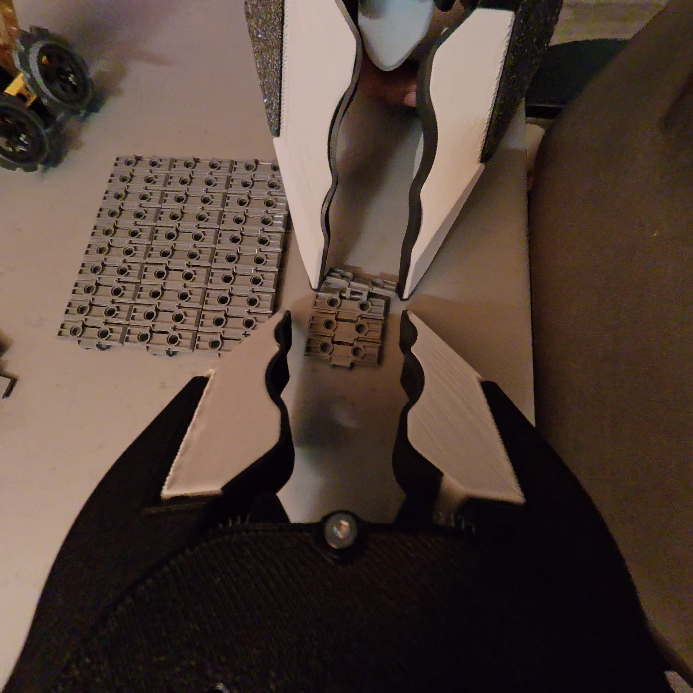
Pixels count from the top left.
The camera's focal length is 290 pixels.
Pixel (471, 14) vs the table at (112, 431), which is nearer the lens?
pixel (471, 14)
From the camera, how far is pixel (350, 340) (cm)? Number only.
14.7
Can you tell how far pixel (555, 256) is from the camera (cm)? Number only.
14.7
